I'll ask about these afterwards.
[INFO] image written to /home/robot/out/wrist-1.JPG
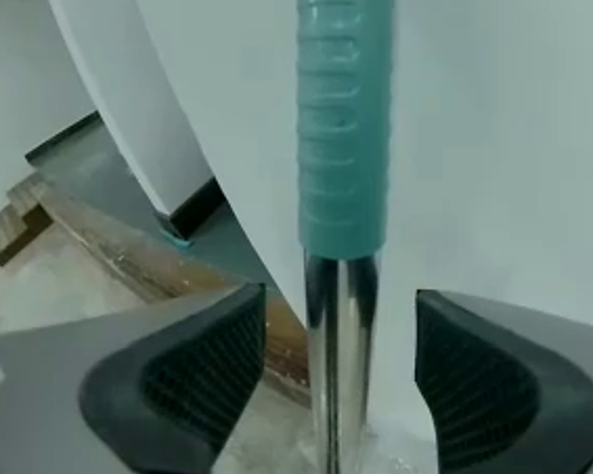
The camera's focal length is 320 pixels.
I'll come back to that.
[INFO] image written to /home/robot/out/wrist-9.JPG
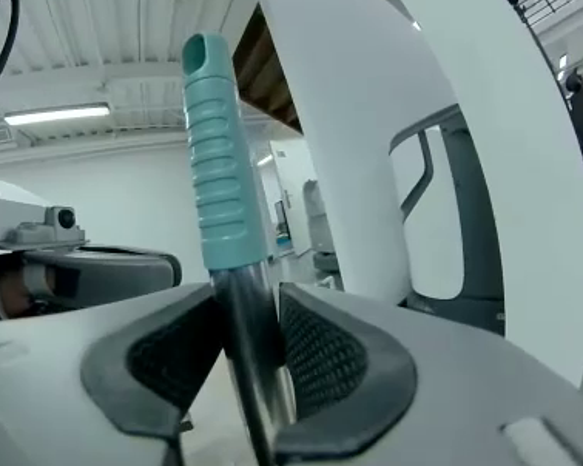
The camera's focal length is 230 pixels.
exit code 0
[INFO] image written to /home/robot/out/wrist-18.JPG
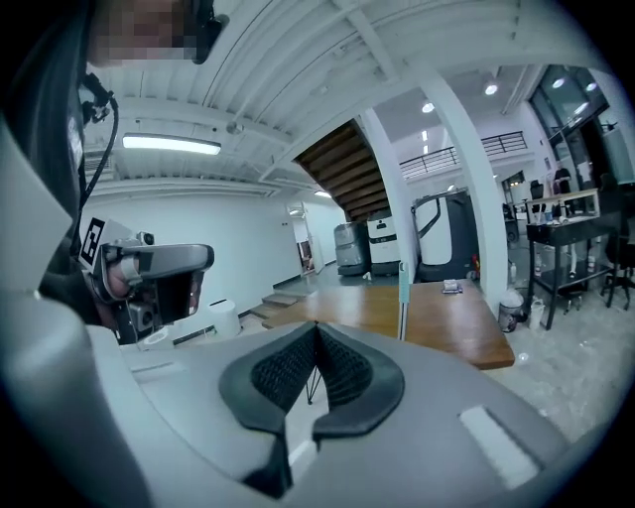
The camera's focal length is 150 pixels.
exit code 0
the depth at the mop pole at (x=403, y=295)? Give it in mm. Roughly 312 millimeters
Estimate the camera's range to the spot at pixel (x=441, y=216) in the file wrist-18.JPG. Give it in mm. Roughly 1390 millimeters
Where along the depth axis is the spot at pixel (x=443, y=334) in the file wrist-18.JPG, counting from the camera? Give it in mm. Roughly 338 millimeters
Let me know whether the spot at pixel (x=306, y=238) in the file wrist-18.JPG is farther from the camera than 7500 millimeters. No
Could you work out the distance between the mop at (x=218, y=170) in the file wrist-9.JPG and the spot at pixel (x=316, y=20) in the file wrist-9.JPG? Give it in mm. Roughly 1896 millimeters
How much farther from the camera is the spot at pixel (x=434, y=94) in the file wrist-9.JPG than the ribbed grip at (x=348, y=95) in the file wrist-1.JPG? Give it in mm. 1977 millimeters
